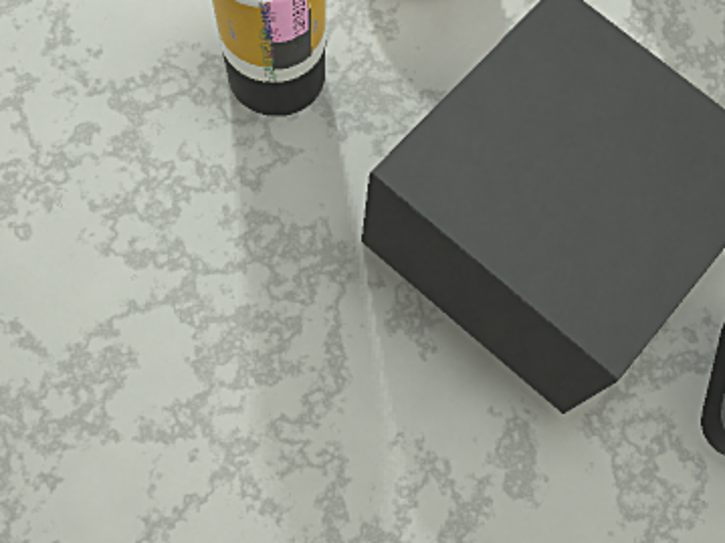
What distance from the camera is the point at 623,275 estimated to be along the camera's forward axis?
40.6cm

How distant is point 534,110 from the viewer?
0.43 meters

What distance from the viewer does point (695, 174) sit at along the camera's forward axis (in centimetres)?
42.4

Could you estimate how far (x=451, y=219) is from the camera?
0.41 metres

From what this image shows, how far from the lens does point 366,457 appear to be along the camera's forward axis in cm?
47.0

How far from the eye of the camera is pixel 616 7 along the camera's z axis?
568mm

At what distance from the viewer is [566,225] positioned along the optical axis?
41.3 centimetres

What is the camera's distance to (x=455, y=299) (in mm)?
466
